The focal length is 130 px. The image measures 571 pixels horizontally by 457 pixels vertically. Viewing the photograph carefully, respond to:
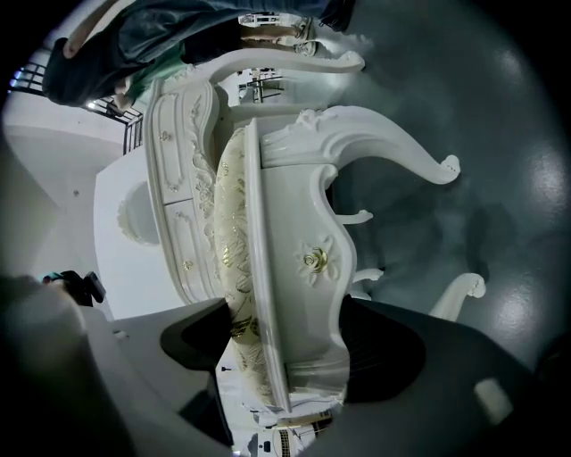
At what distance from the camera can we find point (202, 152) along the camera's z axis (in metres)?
0.30

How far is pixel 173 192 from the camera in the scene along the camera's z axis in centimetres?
32.9

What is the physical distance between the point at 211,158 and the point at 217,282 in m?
0.38

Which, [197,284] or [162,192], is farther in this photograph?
[197,284]

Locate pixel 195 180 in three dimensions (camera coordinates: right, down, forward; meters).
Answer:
(-0.251, -0.139, 0.325)

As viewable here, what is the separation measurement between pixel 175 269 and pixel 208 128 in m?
0.45

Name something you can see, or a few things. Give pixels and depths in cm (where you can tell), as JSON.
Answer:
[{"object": "stool", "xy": [293, 233]}, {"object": "white dressing table", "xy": [177, 178], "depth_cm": 31.8}]

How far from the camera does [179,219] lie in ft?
1.15

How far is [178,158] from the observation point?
11.76 inches

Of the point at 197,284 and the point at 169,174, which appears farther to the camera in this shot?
the point at 197,284

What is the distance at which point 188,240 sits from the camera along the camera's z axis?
0.36 metres

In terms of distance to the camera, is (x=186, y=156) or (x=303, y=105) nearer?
(x=186, y=156)

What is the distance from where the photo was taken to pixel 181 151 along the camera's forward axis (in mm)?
293

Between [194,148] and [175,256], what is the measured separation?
0.34 meters

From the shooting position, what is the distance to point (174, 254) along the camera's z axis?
0.36m

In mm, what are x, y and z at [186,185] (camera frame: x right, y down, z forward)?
(-285, -131, 329)

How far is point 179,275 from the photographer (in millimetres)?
376

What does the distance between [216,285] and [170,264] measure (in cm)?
17.1
